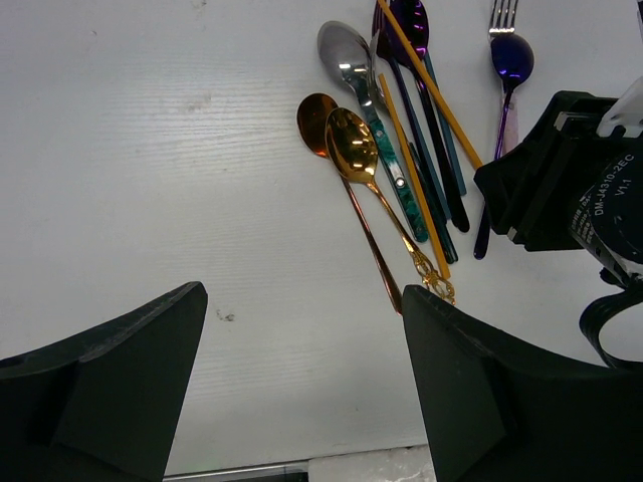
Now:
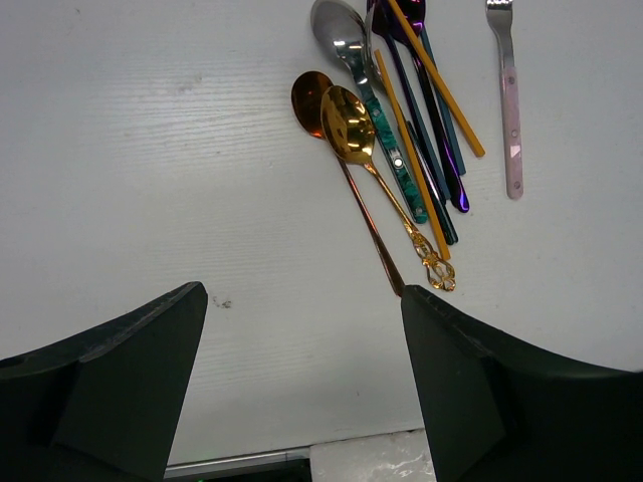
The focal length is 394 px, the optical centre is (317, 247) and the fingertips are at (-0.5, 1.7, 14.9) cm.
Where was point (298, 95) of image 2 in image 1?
[304, 116]
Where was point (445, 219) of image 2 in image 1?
[446, 238]
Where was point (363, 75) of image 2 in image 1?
[367, 98]
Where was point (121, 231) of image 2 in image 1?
[129, 244]
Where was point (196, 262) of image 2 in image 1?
[201, 275]
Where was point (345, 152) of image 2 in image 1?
[349, 172]
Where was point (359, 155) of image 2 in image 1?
[362, 174]
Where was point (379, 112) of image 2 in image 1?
[382, 133]
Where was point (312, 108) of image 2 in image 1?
[317, 129]
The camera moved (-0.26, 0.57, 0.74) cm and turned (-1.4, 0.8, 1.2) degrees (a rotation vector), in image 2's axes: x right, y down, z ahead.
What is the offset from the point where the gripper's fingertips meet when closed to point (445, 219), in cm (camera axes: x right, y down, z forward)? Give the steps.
Match in image 1: (446, 238)
Lens distortion: small
With the camera's turn undone = (446, 238) rotated by (1.4, -0.8, -1.2) degrees = (440, 226)
Shift in y = 226 - 219 = 7 px, too small to triangulate
Estimated depth ~ 34.2 cm
Right of the camera = (x - centre x) * depth / focal length = (445 - 317) * 34.2 / 394 = 11.1 cm
Down from the camera = (y - centre y) * depth / focal length = (219 - 247) * 34.2 / 394 = -2.4 cm
Offset = (right, down, depth) - fingertips = (11.1, -2.4, 34.2) - (-0.5, 1.7, 14.9) = (11.6, -4.1, 19.3) cm
Would the fingertips close on that exact spot? no
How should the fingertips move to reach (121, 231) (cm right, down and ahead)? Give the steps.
Match in image 1: (129, 244)
Lens distortion: small
With the camera's turn undone = (129, 244) rotated by (1.4, -0.8, -1.2) degrees = (122, 238)
Shift in y = 238 - 231 = 7 px, too small to triangulate
Estimated depth ~ 32.7 cm
Right of the camera ~ -16.5 cm
Down from the camera ~ -1.3 cm
Offset = (right, down, depth) - fingertips = (-16.5, -1.3, 32.7) - (-0.5, 1.7, 14.9) = (-16.0, -3.0, 17.8) cm
Would the fingertips close on that exact spot? no
